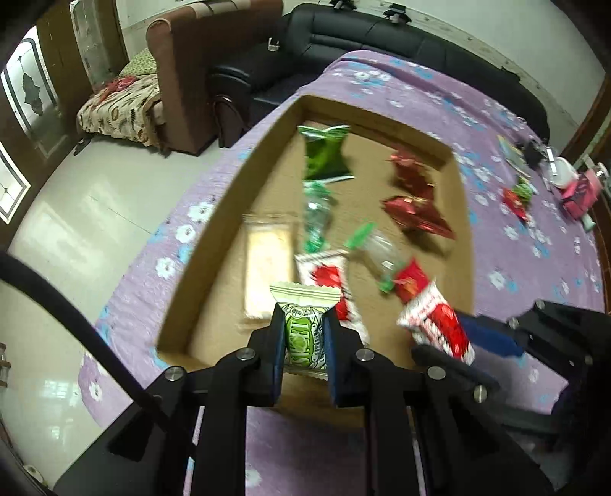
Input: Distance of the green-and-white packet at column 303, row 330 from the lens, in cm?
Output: 10 centimeters
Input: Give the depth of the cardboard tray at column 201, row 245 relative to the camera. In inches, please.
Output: 6 inches
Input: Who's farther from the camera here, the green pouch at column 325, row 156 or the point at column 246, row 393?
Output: The green pouch at column 325, row 156
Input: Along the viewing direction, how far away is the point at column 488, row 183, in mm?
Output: 266 millimeters
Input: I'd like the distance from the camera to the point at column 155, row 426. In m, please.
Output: 0.04 meters
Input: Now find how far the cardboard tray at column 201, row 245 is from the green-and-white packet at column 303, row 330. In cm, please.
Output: 9 centimeters
